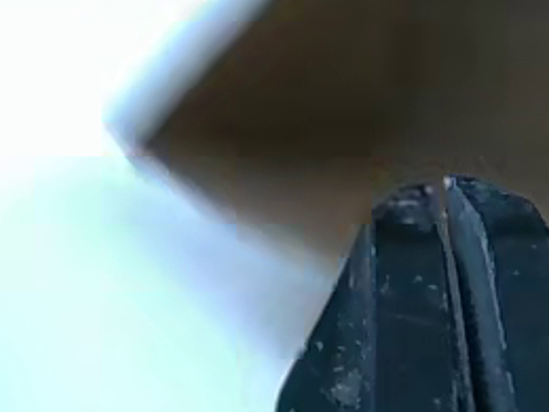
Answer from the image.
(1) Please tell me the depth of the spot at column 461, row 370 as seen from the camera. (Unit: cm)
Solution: ~6.6cm
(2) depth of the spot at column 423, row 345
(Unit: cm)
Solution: ~6.6cm
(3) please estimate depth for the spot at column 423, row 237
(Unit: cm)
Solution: ~7.8cm
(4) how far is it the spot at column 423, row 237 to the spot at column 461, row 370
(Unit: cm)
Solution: ~1.6cm
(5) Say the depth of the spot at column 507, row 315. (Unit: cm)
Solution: ~6.6cm
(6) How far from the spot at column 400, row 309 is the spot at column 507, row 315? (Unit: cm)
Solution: ~0.9cm
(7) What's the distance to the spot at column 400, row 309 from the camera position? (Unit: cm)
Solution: ~6.9cm
